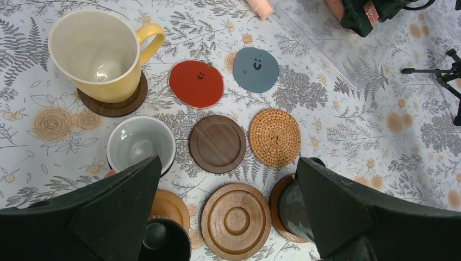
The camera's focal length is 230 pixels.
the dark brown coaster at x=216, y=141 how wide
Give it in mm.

roughly 88 millimetres

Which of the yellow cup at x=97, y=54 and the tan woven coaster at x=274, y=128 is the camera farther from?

the tan woven coaster

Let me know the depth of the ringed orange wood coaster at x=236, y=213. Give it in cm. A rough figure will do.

roughly 35 centimetres

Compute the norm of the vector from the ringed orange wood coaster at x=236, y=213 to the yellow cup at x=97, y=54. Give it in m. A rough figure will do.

roughly 0.29 metres

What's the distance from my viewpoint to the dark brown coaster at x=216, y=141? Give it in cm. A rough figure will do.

roughly 36 centimetres

